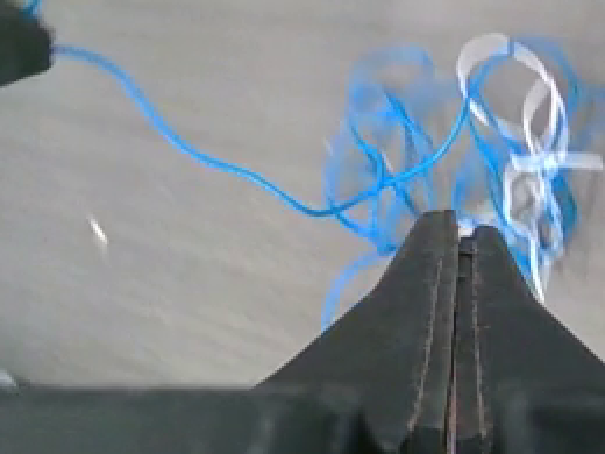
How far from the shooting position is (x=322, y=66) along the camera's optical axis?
1.436 feet

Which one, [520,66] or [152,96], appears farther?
[152,96]

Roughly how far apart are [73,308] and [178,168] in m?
0.114

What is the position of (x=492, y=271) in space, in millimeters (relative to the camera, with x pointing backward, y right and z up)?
(-118, 25, -6)

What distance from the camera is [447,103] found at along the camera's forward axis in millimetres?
393

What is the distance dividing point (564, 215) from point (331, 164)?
0.398 feet

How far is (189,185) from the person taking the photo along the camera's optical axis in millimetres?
496

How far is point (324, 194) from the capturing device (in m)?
0.439

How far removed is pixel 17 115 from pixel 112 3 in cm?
10.4

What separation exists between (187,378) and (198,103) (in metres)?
0.142

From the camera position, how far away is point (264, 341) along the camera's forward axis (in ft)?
1.526

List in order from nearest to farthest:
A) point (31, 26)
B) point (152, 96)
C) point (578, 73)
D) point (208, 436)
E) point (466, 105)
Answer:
point (208, 436), point (31, 26), point (578, 73), point (466, 105), point (152, 96)

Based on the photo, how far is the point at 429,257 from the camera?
0.412ft

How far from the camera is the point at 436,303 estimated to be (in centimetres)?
10.7

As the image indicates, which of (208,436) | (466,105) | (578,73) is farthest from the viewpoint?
(466,105)

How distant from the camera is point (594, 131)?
1.148ft

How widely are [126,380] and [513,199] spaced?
0.255 m

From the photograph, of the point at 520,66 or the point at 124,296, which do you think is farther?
the point at 124,296

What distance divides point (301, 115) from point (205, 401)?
414mm

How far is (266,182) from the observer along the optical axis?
1.514ft

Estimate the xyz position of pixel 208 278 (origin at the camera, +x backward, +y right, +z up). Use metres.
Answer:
(-0.488, -0.046, -0.025)

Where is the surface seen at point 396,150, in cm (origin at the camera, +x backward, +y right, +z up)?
(-41.2, 4.3, 3.5)

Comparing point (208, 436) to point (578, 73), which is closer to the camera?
point (208, 436)
